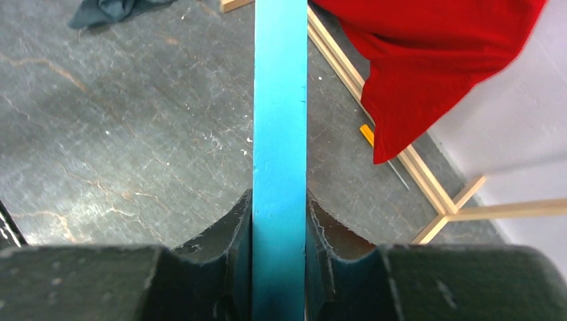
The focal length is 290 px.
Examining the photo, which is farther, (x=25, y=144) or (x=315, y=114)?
(x=315, y=114)

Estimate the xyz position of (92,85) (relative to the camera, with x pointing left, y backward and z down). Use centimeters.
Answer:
(31.0, -46.9, -12.4)

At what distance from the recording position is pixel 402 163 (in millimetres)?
587

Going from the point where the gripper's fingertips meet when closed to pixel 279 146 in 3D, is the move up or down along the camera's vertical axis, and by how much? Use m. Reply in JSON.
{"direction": "up", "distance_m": 0.022}

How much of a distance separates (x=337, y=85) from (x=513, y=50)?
1.131ft

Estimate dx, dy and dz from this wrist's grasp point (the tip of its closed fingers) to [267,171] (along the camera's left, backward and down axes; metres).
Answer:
(0.003, 0.047, -0.013)

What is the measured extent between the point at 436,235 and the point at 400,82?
33.3 cm

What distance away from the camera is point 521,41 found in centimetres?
26.9

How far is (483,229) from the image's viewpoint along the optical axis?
0.610 m

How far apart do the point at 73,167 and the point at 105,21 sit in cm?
26.1

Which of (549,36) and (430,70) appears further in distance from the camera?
(549,36)

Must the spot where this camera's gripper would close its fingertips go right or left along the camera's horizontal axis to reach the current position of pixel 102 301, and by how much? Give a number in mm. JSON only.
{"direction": "left", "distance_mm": 17}

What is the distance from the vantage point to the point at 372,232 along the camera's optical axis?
538 millimetres

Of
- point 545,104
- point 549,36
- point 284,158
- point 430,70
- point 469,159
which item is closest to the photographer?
point 284,158

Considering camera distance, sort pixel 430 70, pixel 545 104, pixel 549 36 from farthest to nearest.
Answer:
pixel 545 104 > pixel 549 36 > pixel 430 70

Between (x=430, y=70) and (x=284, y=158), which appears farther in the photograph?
(x=430, y=70)

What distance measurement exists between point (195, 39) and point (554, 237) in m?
0.782

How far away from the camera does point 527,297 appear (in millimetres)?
30

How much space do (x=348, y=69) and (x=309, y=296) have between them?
53.9cm

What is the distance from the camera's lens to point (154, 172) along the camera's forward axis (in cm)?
46.3

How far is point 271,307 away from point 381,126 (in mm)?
423

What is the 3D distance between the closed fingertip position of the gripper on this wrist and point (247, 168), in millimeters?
359

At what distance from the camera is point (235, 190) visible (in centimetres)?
49.0

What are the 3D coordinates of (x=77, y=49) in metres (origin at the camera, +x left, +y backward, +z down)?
(0.341, -0.476, -0.186)

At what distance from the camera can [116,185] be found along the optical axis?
44.3cm

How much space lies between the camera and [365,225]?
53.8cm

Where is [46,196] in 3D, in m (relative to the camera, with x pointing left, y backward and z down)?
(0.341, -0.415, 0.050)
